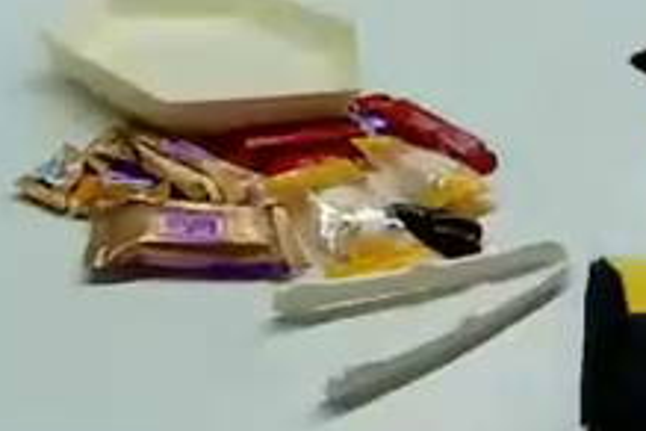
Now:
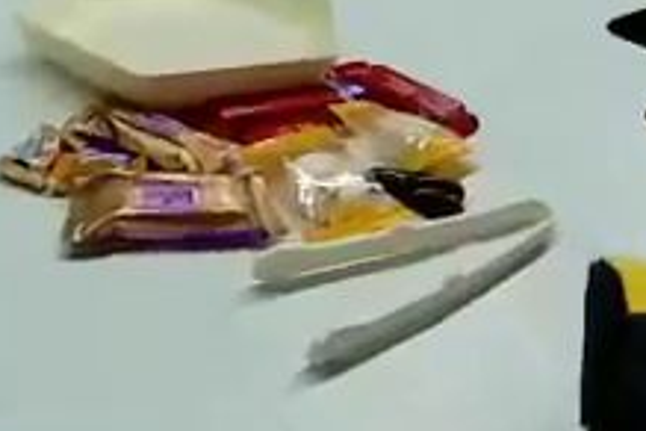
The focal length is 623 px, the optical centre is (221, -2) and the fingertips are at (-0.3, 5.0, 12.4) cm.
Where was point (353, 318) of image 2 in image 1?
[371, 355]
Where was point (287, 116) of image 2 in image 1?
[310, 148]
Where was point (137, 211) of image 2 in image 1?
[160, 238]
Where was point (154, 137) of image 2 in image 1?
[178, 163]
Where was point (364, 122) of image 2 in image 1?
[386, 157]
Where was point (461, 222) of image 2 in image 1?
[478, 262]
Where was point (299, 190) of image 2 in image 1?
[321, 224]
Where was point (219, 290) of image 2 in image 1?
[238, 321]
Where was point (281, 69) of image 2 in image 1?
[305, 100]
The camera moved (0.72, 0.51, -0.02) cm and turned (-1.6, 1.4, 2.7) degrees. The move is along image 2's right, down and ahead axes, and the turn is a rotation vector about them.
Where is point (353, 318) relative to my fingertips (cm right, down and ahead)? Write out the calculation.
Match in image 1: (371, 355)
Lens distortion: too large to triangulate
Depth ≈ 20.2 cm
Right of the camera ≈ 4.8 cm
Down from the camera ≈ 11.7 cm
Offset = (right, down, depth) - fingertips = (4.8, 11.7, 20.2) - (-0.3, 5.0, 12.4) = (5.1, 6.7, 7.8) cm
Between the fingers? no
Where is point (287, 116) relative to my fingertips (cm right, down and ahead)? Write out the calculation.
Match in image 1: (310, 148)
Lens distortion: small
With the camera's turn undone = (310, 148) rotated by (1.6, -1.4, -2.7) degrees = (301, 125)
Parallax in x = 301 - 287 = 14 px
Pixels from centre = 301 - 221 = 80 px
Depth = (focal length · move right - pixels from centre · move ahead) / parallax = (623 · 0.72 - 80 · (-0.02)) / 14 = (448.56 - (-1.6)) / 14 = 450.16 / 14 = 32.2 cm
Right of the camera = (x - centre x) · depth / focal length = (287 - 221) · 32.2 / 623 = 3.4 cm
Down from the camera = (y - centre y) · depth / focal length = (116 - (-2)) · 32.2 / 623 = 6.1 cm
Offset = (right, down, depth) - fingertips = (3.4, 6.1, 32.2) - (-0.3, 5.0, 12.4) = (3.7, 1.1, 19.8) cm
Between the fingers? no
